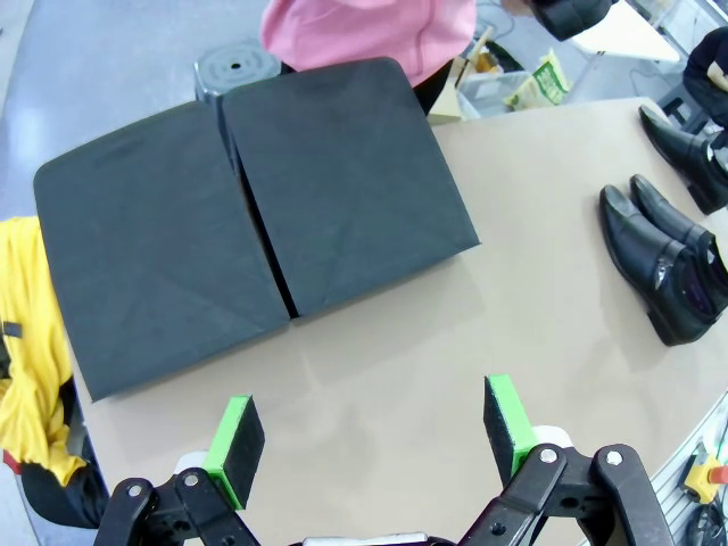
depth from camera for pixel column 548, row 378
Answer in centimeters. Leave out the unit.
46.6
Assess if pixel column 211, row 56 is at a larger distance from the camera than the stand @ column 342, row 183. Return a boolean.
True
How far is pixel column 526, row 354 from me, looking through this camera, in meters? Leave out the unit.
0.473
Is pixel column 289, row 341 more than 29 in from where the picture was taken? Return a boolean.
False
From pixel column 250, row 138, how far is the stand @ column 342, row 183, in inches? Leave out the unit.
4.2
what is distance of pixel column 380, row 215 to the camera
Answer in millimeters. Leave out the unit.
422
